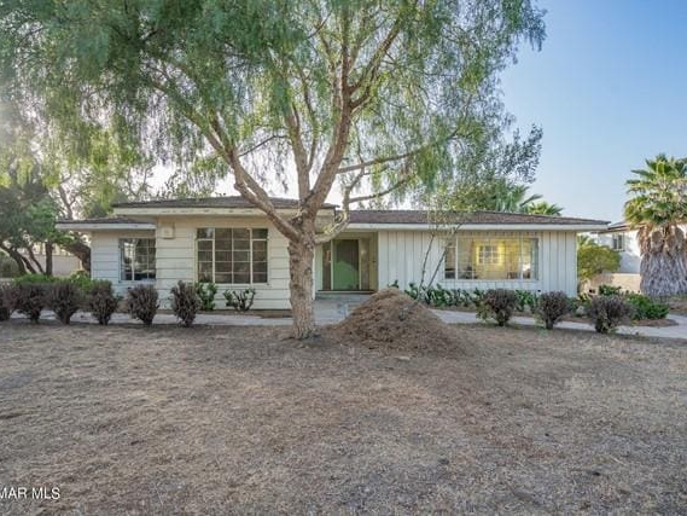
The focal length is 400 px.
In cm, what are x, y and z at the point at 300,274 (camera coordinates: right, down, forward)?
(-73, 29, 692)

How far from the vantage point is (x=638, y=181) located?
52.0 feet

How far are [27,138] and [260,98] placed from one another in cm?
337

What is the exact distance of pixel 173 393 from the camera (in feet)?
14.6

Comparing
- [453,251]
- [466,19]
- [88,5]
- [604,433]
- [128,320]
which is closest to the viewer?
[604,433]

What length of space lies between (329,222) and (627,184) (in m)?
13.1

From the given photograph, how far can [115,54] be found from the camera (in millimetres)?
4931

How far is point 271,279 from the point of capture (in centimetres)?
1126

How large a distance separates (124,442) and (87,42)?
3985 mm

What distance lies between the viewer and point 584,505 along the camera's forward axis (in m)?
2.36

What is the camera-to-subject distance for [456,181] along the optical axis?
7.24 metres

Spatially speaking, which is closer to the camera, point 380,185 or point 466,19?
point 466,19

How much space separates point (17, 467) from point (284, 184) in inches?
225

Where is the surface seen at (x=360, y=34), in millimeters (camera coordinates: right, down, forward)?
(266, -3401, 6112)

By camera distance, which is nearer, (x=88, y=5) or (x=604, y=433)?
(x=604, y=433)

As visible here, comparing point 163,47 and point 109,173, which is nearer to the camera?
point 163,47

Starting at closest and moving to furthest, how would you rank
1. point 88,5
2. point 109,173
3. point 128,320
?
point 88,5
point 109,173
point 128,320

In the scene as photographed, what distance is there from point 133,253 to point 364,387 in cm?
1243

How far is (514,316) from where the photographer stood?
34.8ft

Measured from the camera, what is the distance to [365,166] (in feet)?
23.5

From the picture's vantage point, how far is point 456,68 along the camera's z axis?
6.03m

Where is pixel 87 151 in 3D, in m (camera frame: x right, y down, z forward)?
(-3.72, -1.55, 6.01)

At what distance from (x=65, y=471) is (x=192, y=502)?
1.04 meters
